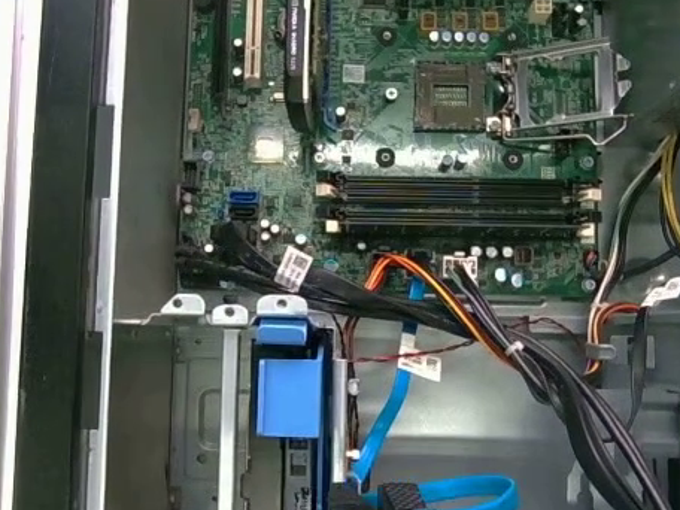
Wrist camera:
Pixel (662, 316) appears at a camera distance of 0.26 meters.
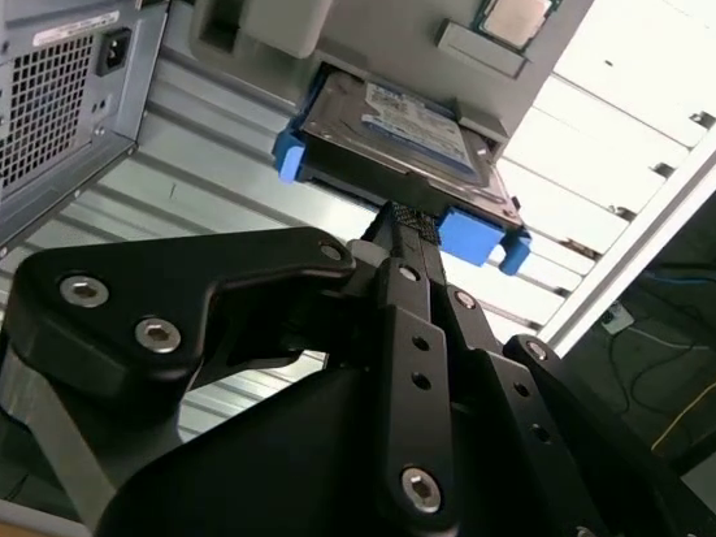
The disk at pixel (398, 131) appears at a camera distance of 0.25 meters.
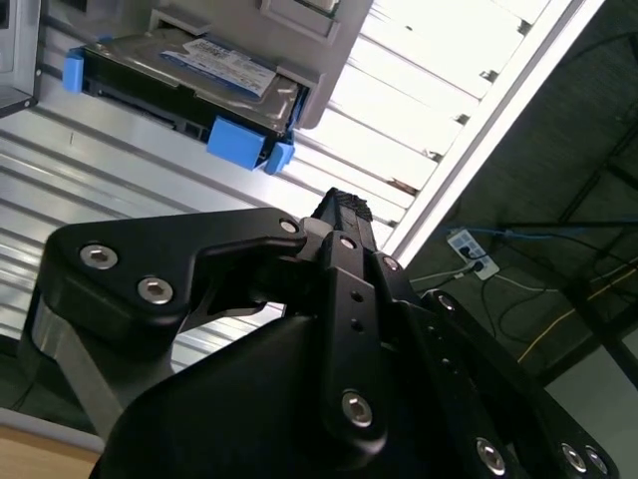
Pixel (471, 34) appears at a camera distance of 0.31 meters.
